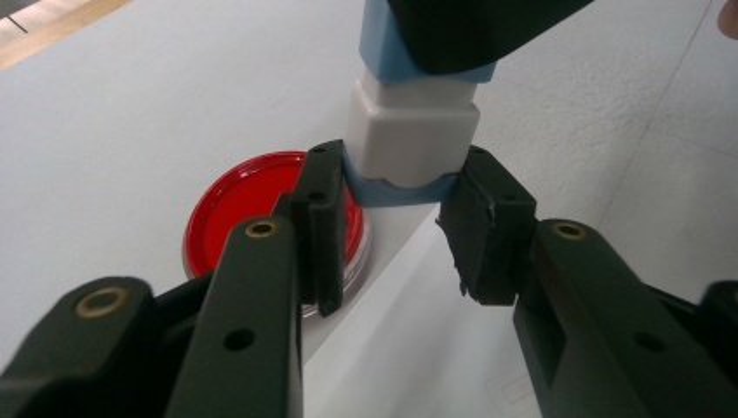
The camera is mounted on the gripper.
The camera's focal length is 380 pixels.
### gripper aperture needed for the white block at 413,117?
A) 0.069 m B) 0.030 m C) 0.105 m D) 0.046 m
B

### Not the pixel distance, the real one: how far is the white block at 413,117 from the small blue hollow cap at 383,49?
A) 0.017 m B) 0.032 m
A

### Range to the small blue hollow cap at 383,49?
A) 0.021 m B) 0.076 m C) 0.040 m
B

